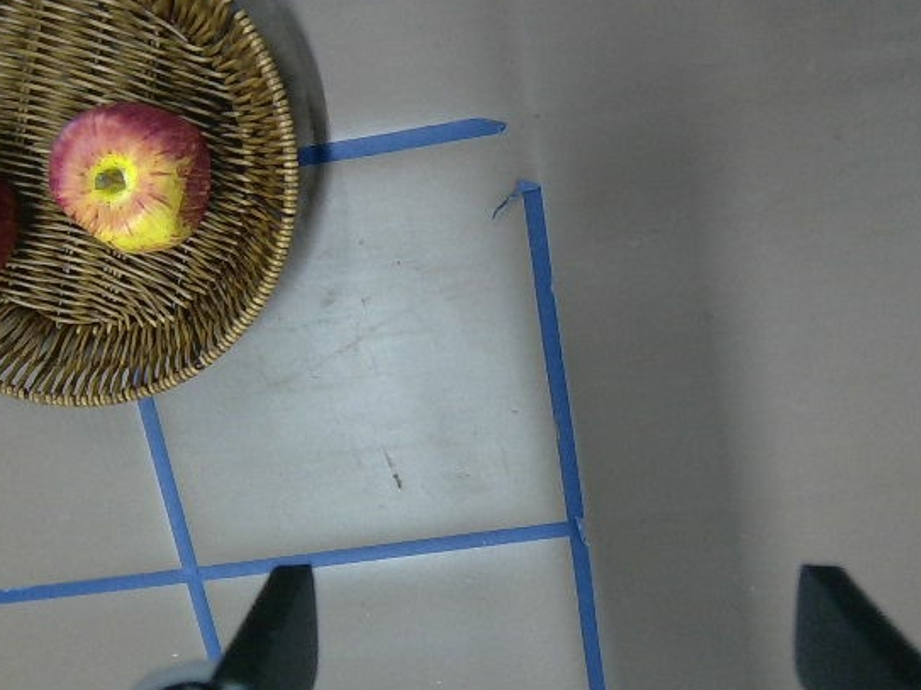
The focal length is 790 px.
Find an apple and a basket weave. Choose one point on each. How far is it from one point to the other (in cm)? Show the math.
Apple: at (128, 168), depth ≈ 35.3 cm
Basket weave: at (56, 19), depth ≈ 39.7 cm
Gap across the image ≈ 10.1 cm
Depth gap = 39.7 - 35.3 = 4.4 cm
Straight-line distance = √(gap across the image² + depth gap²) = √(10.1² + 4.4²) = 11.0 cm
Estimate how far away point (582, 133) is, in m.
0.41
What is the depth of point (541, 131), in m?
0.41
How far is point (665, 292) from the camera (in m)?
0.43
